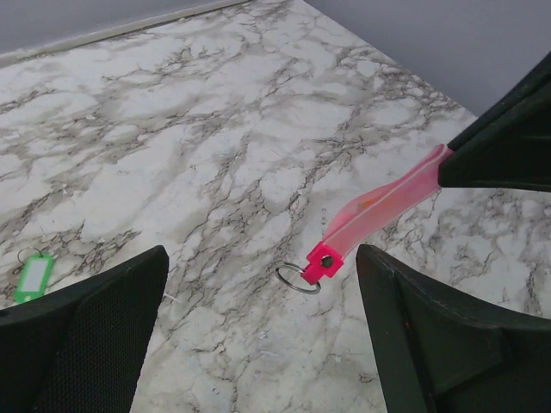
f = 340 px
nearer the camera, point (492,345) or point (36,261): point (492,345)
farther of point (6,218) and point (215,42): point (215,42)
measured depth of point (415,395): 90 mm
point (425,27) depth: 609 mm
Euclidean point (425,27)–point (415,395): 686 mm
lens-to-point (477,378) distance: 63 mm
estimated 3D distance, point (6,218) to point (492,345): 411 mm
